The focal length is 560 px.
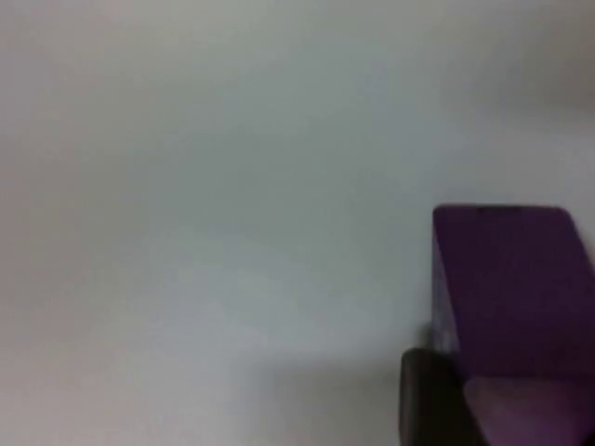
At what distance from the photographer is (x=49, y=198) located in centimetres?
13.8

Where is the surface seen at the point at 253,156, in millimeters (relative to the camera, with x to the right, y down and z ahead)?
(-10, -19, 132)

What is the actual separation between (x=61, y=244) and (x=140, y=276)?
0.069 feet

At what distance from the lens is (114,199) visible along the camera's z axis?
0.137 meters

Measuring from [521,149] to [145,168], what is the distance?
8.6 centimetres

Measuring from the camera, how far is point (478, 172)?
0.420 ft

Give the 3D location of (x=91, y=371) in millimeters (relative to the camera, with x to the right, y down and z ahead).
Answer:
(-50, 33, 141)

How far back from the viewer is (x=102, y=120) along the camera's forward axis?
0.135 metres

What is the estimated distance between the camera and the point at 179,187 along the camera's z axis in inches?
5.30

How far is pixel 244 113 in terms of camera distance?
0.131 metres

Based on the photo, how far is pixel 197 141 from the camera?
0.133 metres

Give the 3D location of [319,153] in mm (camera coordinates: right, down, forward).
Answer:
(5, -20, 131)

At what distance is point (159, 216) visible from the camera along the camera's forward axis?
0.445 ft

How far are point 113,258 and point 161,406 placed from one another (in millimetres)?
38

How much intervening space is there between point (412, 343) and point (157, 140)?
0.077m

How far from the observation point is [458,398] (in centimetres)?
9.5

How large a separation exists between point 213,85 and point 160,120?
0.59 inches

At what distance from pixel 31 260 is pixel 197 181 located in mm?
46
